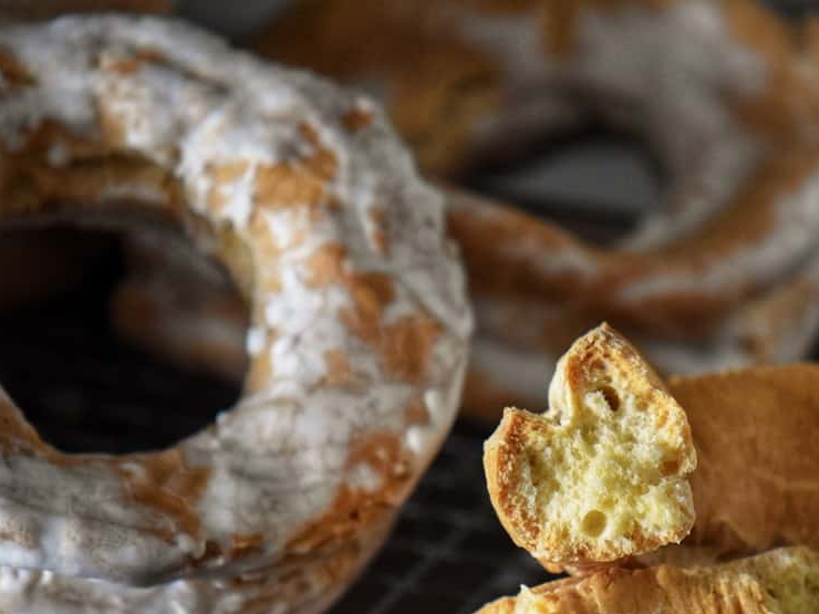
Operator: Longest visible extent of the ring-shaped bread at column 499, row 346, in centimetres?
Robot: about 12.5 centimeters
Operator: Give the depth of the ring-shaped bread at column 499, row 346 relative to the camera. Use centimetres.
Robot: about 46.2 centimeters
